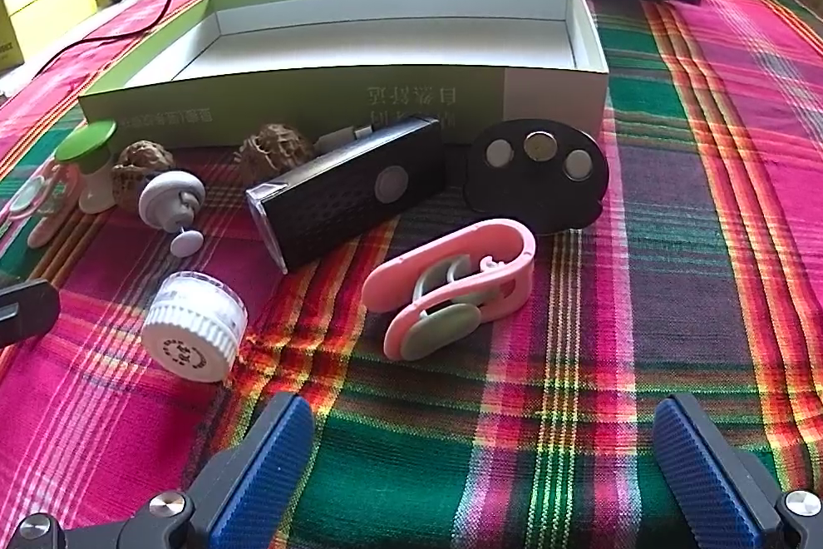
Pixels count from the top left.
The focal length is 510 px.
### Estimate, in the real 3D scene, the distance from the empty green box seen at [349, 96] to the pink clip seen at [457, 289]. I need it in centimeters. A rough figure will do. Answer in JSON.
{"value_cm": 10}

